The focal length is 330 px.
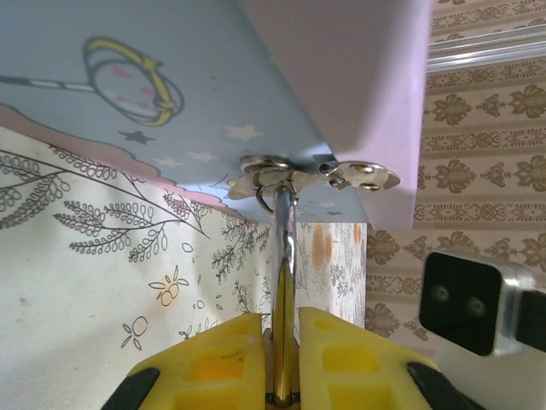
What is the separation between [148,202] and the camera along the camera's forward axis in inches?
3.96

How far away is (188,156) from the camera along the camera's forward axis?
7.5 cm

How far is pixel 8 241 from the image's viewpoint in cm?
6.5

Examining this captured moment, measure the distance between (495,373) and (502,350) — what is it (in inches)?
0.73

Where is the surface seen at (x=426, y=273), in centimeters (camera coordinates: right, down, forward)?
(8.0, 3.6, 17.5)

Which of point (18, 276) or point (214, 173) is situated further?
point (214, 173)

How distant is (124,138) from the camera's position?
0.220 ft

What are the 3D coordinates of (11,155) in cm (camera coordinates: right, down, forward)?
(-5.3, -1.0, 6.6)

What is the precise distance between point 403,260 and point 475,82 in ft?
1.265

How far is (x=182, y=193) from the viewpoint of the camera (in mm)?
110

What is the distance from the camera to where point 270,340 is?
0.075 metres

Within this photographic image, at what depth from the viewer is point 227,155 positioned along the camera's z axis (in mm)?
73

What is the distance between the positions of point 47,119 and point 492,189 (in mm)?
702

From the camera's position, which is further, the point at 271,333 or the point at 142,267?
the point at 142,267

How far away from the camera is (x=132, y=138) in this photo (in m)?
0.067

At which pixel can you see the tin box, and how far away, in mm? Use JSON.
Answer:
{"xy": [102, 50], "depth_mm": 41}

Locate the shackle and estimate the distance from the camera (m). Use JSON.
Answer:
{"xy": [287, 231], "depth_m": 0.074}

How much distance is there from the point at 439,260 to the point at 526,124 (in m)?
0.611

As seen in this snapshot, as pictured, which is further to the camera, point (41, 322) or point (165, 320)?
point (165, 320)

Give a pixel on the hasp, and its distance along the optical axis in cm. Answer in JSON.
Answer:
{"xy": [273, 175], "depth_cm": 7.6}
